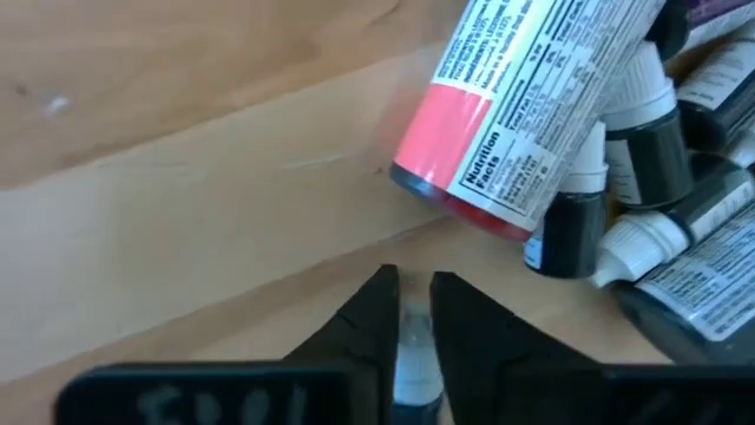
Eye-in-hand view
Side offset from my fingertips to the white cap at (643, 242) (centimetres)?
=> 6.1 centimetres to the right.
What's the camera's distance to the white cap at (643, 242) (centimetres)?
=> Approximately 10.2 centimetres.
